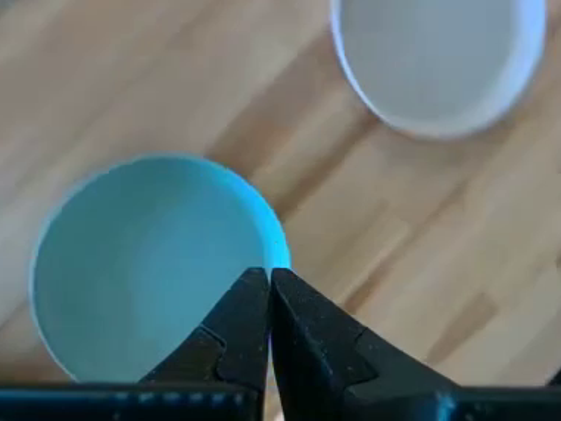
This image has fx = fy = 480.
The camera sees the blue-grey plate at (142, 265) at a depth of 34.6 centimeters.
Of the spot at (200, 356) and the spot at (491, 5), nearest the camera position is the spot at (200, 356).
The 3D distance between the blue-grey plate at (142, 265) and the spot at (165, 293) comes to 2.8 centimeters.
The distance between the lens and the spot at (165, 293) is 35.5 centimeters.
